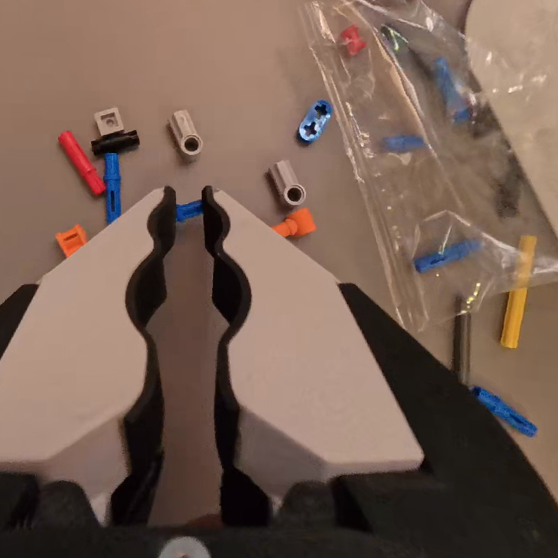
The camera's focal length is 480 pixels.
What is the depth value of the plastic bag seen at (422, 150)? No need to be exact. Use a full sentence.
Seen from the camera, the plastic bag seen at (422, 150) lies at a depth of 179 millimetres.
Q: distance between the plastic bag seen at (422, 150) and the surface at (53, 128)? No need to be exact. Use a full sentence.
Taking depth into account, the plastic bag seen at (422, 150) and the surface at (53, 128) are 129 millimetres apart.
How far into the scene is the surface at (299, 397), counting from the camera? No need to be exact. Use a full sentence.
Looking through the camera, the surface at (299, 397) is about 76 millimetres away.
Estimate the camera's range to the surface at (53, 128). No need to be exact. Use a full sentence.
Measured from the camera, the surface at (53, 128) is 146 millimetres away.
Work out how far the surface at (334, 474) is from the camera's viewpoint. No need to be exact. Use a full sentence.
From the lens, the surface at (334, 474) is about 67 millimetres away.
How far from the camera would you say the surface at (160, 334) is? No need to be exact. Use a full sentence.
The surface at (160, 334) is at a depth of 158 millimetres.
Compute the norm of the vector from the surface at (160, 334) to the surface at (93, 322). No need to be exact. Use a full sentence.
Going straight from the surface at (160, 334) to the surface at (93, 322) covers 78 millimetres.
